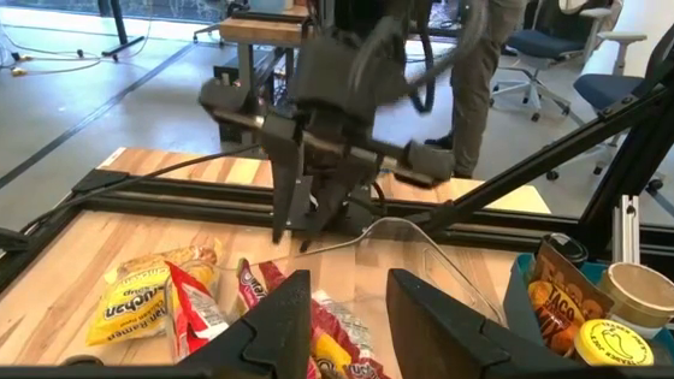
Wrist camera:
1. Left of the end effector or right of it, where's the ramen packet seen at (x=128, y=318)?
Going by the photo, left.
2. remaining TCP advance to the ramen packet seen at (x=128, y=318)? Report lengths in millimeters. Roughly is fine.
222 mm or so.
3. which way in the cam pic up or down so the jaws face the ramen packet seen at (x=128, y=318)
Down from the camera's view.
